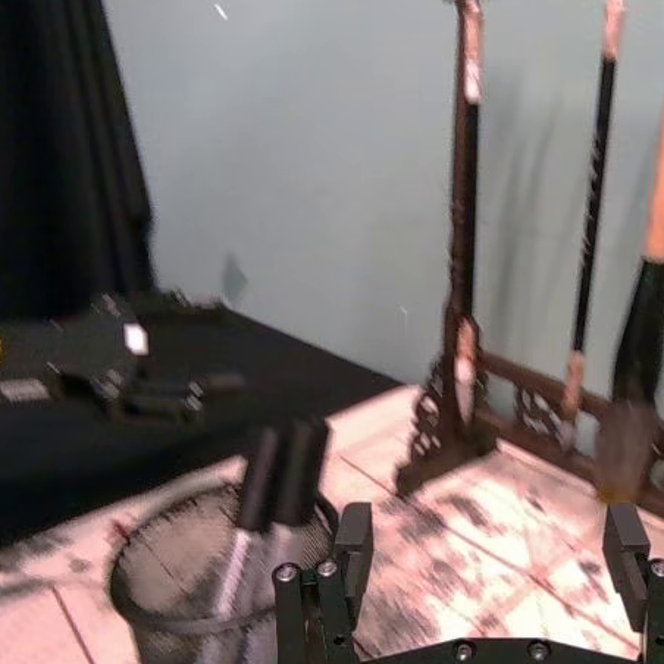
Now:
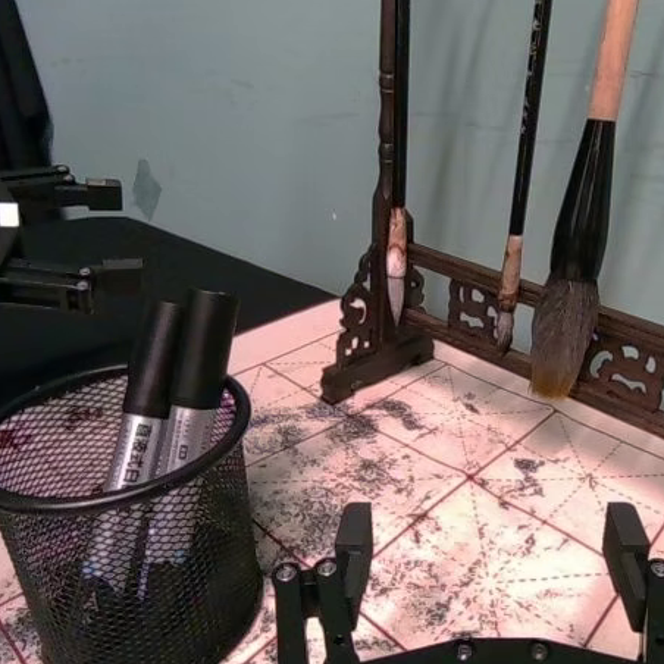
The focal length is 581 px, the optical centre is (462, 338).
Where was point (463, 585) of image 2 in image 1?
out of view
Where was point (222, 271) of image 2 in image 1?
[300, 358]
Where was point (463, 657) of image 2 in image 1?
on the gripper
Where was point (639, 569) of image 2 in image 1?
on the gripper
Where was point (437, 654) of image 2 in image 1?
on the gripper
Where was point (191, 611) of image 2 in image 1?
out of view
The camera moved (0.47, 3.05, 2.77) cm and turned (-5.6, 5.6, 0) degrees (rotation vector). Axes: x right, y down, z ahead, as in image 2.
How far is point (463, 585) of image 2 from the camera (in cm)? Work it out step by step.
Same point in image 1: out of view, so can't triangulate
Estimated depth ≈ 26.9 cm
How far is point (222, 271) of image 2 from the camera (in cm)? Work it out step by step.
Same point in image 1: (300, 358)
Lens distortion: small
Without the rotation = (300, 358) rotated by (5.6, -5.6, 0) degrees = (237, 301)
Parallax in y = 301 - 271 = 30 px
Pixels from centre = 301 - 338 = -37 px
Depth = (focal length · move down - pixels from centre · move ahead) / parallax = (581 · 3.05 - (-37) · 2.77) / 30 = (1772.05 - (-102.49)) / 30 = 1874.54 / 30 = 62.5 cm
